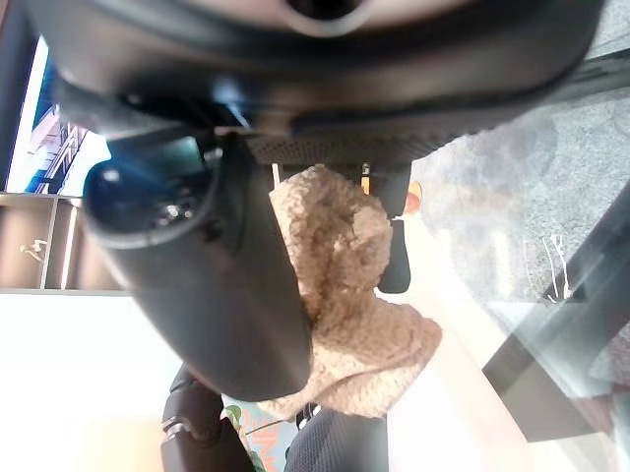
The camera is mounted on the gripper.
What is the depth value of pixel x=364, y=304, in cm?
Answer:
Roughly 10.0 cm
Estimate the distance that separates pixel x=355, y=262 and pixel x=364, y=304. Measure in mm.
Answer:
Roughly 15 mm
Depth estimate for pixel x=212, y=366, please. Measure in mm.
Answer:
Roughly 74 mm
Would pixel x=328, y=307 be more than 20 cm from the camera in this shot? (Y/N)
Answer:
N
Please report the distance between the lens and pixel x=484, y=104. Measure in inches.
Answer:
Roughly 2.1 in
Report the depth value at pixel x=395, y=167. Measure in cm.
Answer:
Roughly 10.9 cm
